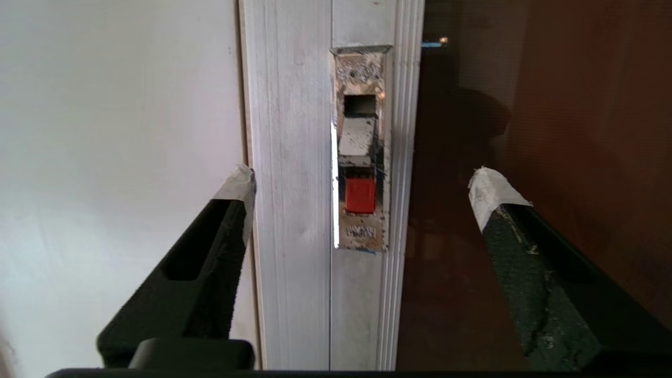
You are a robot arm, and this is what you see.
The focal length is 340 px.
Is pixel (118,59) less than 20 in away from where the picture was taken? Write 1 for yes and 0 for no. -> 1
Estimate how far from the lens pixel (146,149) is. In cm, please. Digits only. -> 42.9
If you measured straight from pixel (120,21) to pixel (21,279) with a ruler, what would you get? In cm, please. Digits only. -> 45.8
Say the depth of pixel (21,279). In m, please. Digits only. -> 0.542
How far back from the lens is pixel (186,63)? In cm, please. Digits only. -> 38.5
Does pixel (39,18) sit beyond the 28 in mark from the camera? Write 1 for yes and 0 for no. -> 0
